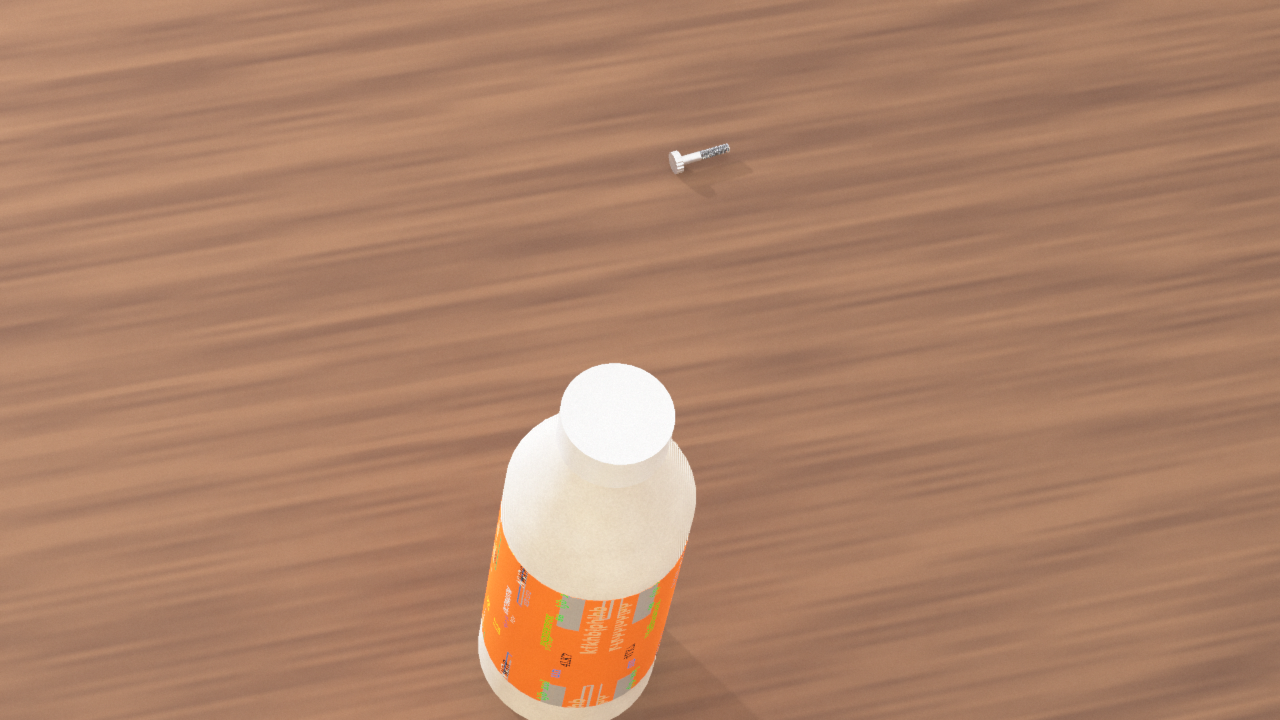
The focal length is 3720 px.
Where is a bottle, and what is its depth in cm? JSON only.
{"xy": [587, 550], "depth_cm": 98.5}
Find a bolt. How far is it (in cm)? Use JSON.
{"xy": [694, 157], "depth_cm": 117.2}
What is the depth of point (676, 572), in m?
1.020
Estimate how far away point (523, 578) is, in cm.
100.9
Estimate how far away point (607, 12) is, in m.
1.202
